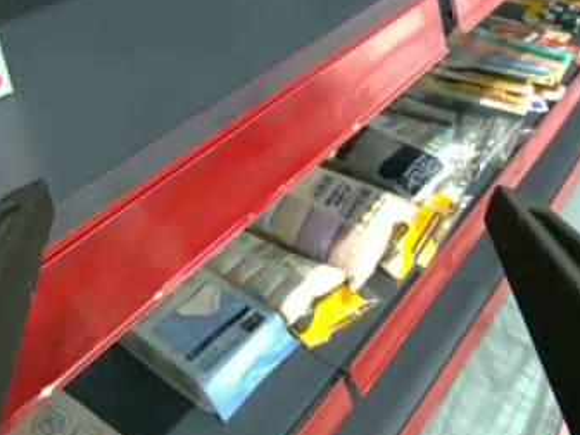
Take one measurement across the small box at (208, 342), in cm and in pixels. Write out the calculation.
Actual span ≈ 12.6 cm
Edges: (171, 382), (252, 297)
Apparent span = √((252 − 171)² + (382 − 297)²) = 117 px
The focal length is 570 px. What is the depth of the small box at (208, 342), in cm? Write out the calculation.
Distance from the camera = focal length × actual span / apparent span = 570 × 12.6 / 117 = 61.4 cm
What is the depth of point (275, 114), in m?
0.240
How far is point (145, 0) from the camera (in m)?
0.315
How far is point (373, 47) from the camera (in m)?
0.286
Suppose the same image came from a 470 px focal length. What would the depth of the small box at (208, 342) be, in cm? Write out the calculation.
Distance from the camera = focal length × actual span / apparent span = 470 × 12.6 / 117 = 50.6 cm
